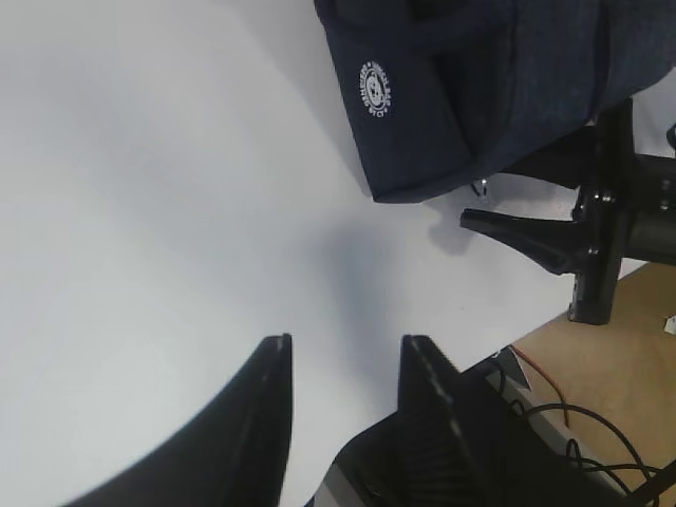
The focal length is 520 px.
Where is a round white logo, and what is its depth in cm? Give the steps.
Pixel: (374, 83)
Opposite edges: (376, 62), (376, 116)
Apparent size = 116 − 62 = 54 px
Real size ≈ 3.3 cm
Distance from the camera = focal length × real size ÷ apparent size = 520 × 3.3 ÷ 54 = 31.8 cm
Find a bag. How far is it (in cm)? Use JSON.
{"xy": [458, 87], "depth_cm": 25.9}
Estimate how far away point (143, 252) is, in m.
0.351
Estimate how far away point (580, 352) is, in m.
1.251
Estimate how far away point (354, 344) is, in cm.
37.7
